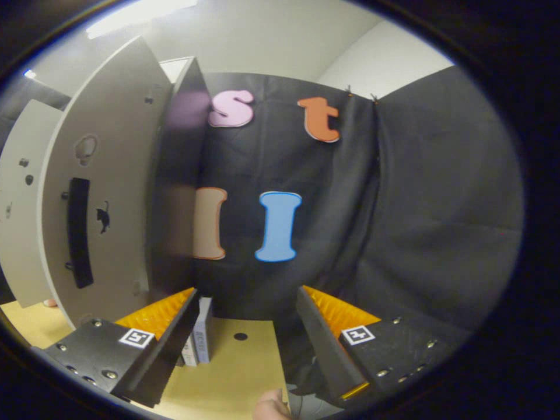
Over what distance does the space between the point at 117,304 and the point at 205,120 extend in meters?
0.75

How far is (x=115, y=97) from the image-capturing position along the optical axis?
0.15 metres

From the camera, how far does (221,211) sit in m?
0.69

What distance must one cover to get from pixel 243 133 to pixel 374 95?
863 mm

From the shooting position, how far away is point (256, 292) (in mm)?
741

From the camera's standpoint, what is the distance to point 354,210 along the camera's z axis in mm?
771

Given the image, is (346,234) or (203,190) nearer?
(203,190)

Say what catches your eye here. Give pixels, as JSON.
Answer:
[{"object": "black handle", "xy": [78, 233]}]

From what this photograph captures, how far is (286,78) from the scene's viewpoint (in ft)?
2.37

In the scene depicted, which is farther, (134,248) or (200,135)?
(200,135)

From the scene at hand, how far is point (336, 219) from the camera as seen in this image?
772 mm

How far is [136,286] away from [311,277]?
687 millimetres

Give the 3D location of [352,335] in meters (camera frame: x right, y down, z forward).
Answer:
(0.040, 0.069, 0.068)

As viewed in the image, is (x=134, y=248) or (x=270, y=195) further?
(x=270, y=195)

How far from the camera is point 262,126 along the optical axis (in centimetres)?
70.1

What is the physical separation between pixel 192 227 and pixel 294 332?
80.9 cm

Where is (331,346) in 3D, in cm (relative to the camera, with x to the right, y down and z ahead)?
(3.0, 7.5, 6.7)

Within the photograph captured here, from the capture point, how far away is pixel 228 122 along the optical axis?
671 millimetres
